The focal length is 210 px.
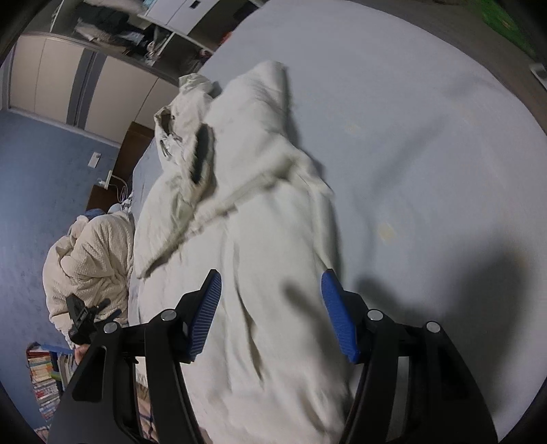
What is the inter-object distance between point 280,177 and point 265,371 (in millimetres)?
177

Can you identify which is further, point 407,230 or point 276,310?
point 276,310

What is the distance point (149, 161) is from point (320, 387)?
1246 mm

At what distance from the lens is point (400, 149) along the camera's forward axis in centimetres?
13.9

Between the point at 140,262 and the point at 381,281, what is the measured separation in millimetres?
493

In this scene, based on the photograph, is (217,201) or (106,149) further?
(106,149)

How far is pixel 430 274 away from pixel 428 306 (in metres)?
0.021

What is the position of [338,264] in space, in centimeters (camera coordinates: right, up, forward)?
(5.2, -3.2, 15.9)

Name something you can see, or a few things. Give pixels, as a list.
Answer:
- knitted cream blanket [92, 263]

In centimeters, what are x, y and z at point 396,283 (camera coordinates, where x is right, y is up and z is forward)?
(8.4, -4.1, 12.2)

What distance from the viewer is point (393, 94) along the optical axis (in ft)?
0.484

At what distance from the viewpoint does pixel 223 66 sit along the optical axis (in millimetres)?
535

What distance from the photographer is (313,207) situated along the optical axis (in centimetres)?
18.4

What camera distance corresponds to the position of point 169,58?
44.85 inches

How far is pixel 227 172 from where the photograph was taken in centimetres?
22.6

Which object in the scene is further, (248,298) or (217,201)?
(217,201)

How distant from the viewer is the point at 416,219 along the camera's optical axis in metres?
0.122

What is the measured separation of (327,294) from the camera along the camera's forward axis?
10.6 centimetres
